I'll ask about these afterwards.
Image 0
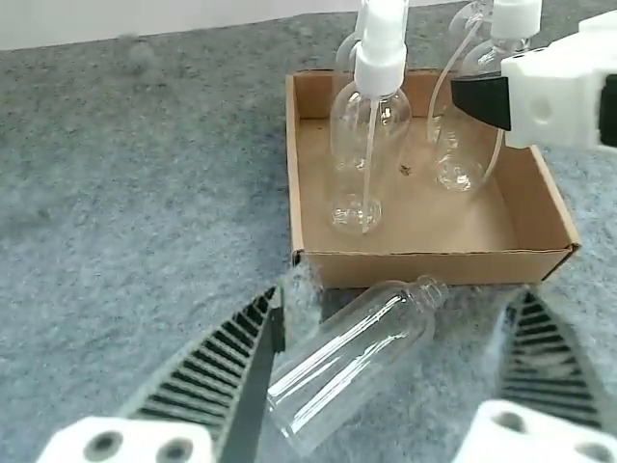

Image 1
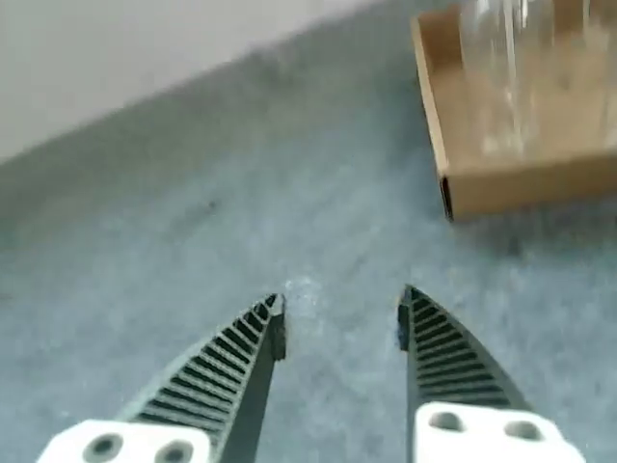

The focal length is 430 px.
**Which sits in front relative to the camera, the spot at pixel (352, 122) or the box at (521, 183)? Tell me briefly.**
It looks like the box at (521, 183) is nearer.

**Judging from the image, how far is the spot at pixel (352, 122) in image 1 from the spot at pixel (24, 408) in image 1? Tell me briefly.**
~292mm

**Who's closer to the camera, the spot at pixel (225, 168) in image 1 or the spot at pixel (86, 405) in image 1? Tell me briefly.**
the spot at pixel (86, 405) in image 1

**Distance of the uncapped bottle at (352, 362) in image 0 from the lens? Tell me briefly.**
Its depth is about 234mm.

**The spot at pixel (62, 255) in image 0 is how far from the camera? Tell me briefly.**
About 266mm from the camera.

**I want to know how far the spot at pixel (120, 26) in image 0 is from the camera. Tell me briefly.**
About 389mm.

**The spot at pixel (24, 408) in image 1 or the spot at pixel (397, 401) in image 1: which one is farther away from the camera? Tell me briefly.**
Probably the spot at pixel (24, 408) in image 1.

